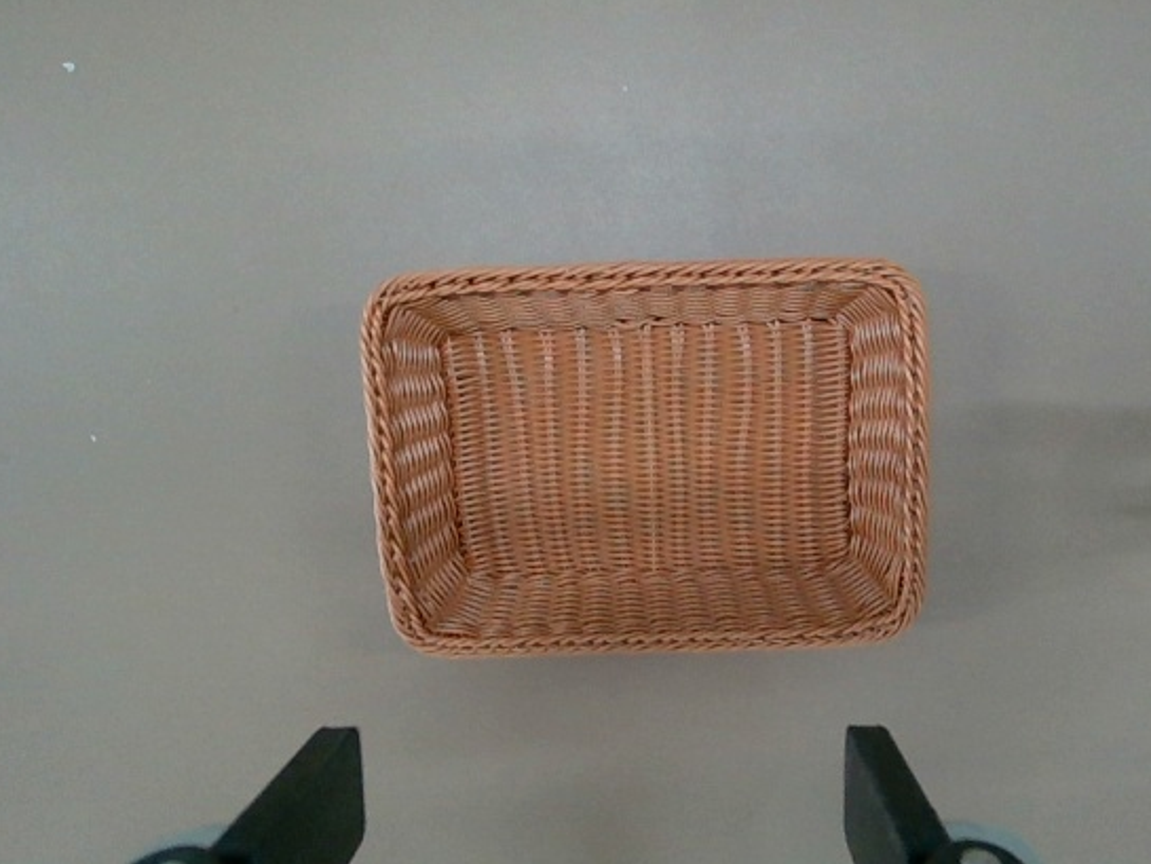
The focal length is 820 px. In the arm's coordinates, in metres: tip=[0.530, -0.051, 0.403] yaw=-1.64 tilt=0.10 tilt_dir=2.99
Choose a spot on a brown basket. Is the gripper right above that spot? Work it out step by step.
Brown basket: pixel (634, 457)
Spot straight below the gripper: (646, 419)
Gap right in the picture ≈ -0.009 m
Gap up in the picture ≈ -0.027 m
Picture right, in the arm's axes = (cos(yaw), sin(yaw)) = (cos(-1.64), sin(-1.64)) = (-0.069, -0.998)
Picture up, in the arm's axes = (-sin(yaw), cos(yaw)) = (0.998, -0.069)
Move = gap right × picture right + gap up × picture up = -0.009 × (-0.069, -0.998) + (-0.027) × (0.998, -0.069) = (-0.026, 0.011) m
Target = tip + move = (0.530, -0.051) + (-0.026, 0.011) = (0.504, -0.040) m
Length of the move = √((-0.026)² + 0.011²) = 0.028 m
Lined up (within 0.02 m)? 0.028 ≥ 0.02, so no
